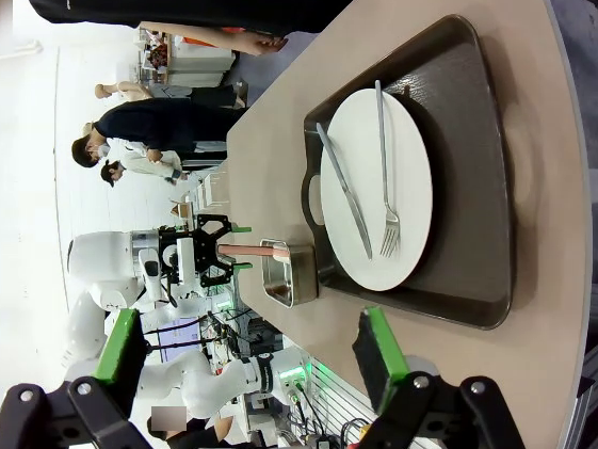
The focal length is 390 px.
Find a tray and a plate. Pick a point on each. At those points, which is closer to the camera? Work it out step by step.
Tray: pixel (459, 283), depth ≈ 36.3 cm
Plate: pixel (353, 130), depth ≈ 51.2 cm
Depths: 36.3 < 51.2
Closer: tray
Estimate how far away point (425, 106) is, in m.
0.39
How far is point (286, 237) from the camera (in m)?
0.86
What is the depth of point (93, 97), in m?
3.82
